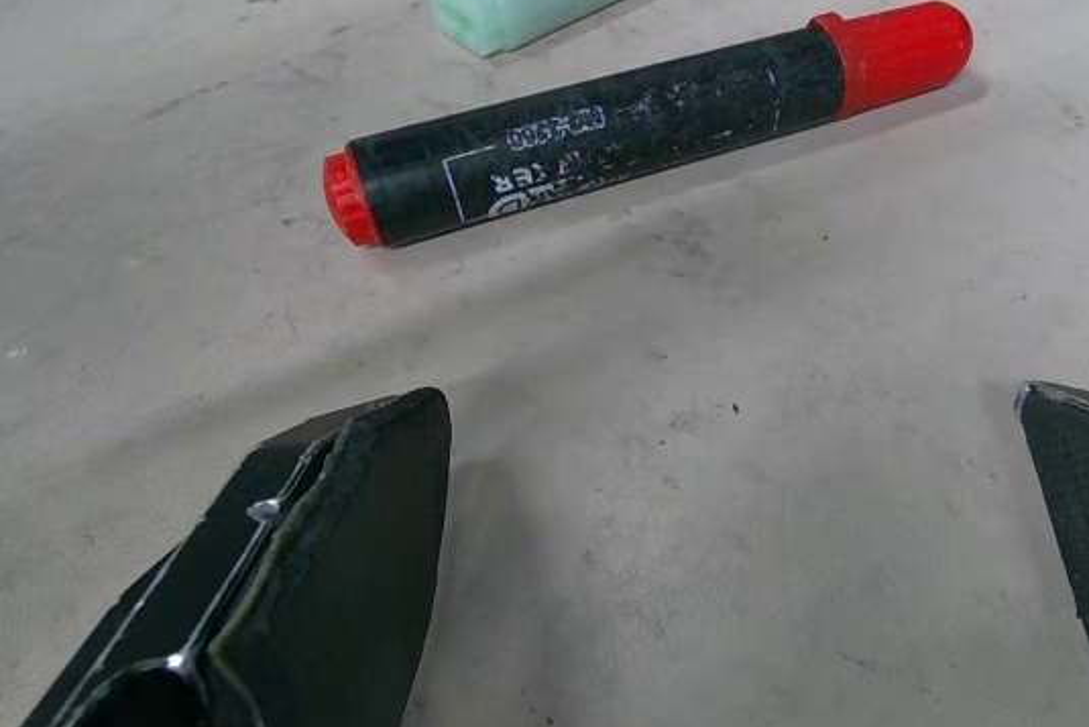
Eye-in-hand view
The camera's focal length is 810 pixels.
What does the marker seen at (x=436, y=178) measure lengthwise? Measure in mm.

Roughly 121 millimetres.

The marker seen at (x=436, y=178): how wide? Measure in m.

That'd be about 0.017 metres.

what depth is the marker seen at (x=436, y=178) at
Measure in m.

0.127 metres or so.

